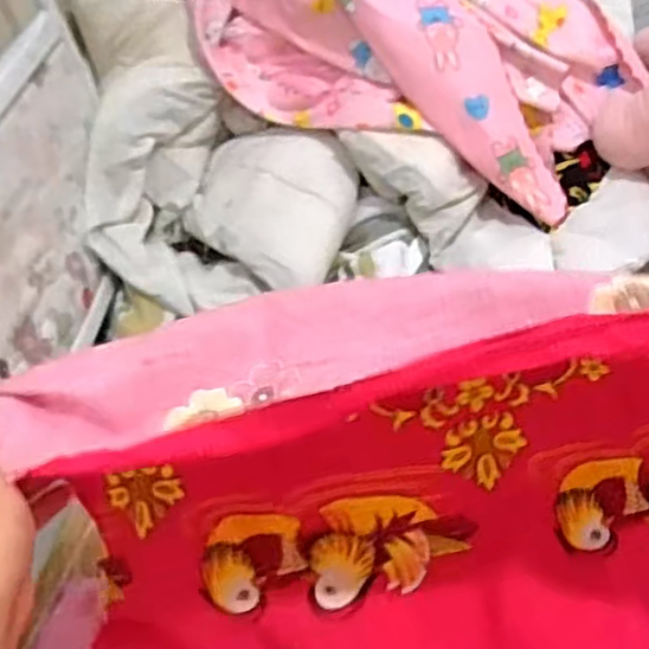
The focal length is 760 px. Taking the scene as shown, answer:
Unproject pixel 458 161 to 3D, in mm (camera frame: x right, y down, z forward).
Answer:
(176, -208, 986)

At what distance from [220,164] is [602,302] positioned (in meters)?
0.774

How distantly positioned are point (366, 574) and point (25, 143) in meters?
0.599

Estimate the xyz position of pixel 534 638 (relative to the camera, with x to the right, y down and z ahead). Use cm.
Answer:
(16.4, 24.9, 56.0)

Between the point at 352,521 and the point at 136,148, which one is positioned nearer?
the point at 352,521

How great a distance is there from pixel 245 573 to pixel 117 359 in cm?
21.0

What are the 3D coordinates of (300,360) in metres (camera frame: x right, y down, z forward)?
(-0.013, 0.024, 0.500)

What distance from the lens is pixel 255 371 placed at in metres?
0.506

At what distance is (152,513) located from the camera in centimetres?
65.5

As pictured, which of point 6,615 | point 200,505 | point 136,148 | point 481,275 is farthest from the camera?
point 136,148

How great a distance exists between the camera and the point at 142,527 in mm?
654

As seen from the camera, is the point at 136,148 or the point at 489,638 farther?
the point at 136,148

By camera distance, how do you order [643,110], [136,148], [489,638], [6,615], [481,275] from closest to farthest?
[6,615] → [481,275] → [489,638] → [643,110] → [136,148]

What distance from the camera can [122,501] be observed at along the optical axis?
0.681m

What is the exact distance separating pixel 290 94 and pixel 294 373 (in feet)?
2.167

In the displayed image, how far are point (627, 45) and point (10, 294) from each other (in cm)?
82.1

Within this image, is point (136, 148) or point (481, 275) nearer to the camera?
point (481, 275)

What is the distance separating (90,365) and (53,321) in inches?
16.61

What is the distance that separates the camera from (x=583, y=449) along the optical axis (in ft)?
1.953

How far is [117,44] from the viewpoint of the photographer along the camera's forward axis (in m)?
1.178

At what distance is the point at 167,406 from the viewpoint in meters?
0.506

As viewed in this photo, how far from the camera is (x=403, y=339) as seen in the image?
471 millimetres

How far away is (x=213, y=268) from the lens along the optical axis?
1059 mm
